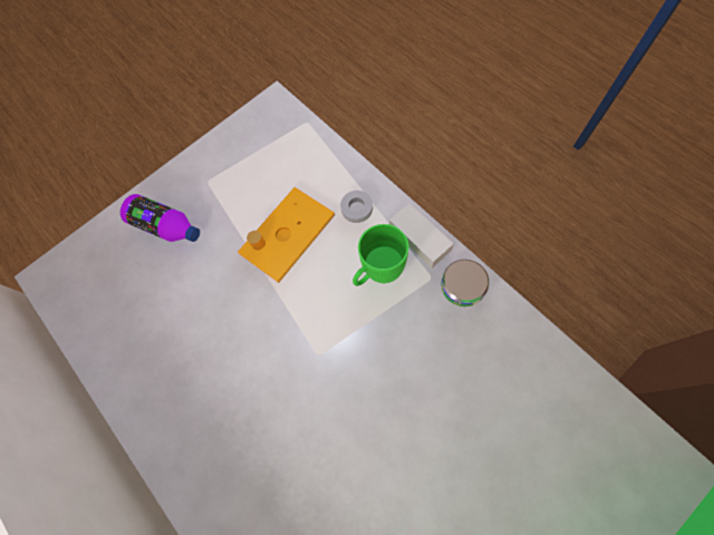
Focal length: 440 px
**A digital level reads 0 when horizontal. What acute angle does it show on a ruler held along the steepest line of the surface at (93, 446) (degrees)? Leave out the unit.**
90

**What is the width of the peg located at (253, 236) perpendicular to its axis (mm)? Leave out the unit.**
29

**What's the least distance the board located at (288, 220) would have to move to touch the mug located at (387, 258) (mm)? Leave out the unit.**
105

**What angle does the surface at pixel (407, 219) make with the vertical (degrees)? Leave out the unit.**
90

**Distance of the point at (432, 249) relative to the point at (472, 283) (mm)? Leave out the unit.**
98

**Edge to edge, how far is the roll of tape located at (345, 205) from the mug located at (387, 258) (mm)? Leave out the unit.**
62

